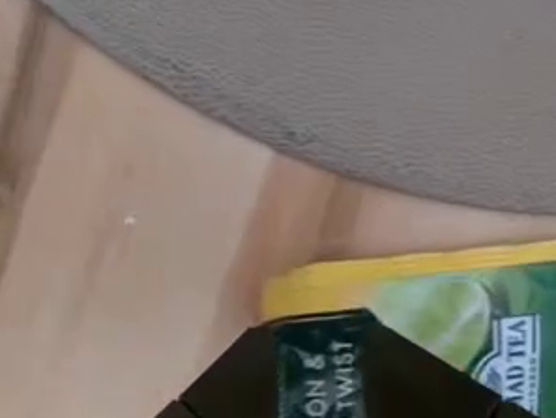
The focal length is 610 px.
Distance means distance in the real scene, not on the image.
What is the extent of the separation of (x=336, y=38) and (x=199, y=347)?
7.1 centimetres

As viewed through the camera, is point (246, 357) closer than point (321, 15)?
Yes

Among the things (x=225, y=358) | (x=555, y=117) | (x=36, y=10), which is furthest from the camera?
(x=555, y=117)

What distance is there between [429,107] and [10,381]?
0.105 m

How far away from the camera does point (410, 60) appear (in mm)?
128

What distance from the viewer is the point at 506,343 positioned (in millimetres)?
139

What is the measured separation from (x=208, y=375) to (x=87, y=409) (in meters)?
0.059

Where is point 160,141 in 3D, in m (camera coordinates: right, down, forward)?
(-0.024, -0.013, 0.122)

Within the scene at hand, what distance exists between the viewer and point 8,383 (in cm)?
12.4

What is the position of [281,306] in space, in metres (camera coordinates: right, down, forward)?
(0.001, 0.021, 0.130)

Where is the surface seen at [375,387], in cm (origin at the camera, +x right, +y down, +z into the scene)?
(1.5, 2.8, 9.2)

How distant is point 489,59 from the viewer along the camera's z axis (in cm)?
13.0

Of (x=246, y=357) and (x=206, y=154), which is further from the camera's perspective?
(x=206, y=154)

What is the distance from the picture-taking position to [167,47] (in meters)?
0.119

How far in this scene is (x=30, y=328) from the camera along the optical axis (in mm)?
123

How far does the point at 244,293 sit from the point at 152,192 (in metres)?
0.029

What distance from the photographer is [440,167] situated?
13.2cm

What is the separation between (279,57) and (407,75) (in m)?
0.027

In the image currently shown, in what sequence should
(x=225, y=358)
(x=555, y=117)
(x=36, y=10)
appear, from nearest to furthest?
(x=225, y=358) < (x=36, y=10) < (x=555, y=117)

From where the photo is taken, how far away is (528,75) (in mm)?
133

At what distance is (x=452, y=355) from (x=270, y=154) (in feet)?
0.201

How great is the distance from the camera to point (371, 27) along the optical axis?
0.411 feet

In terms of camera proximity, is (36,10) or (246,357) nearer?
(246,357)
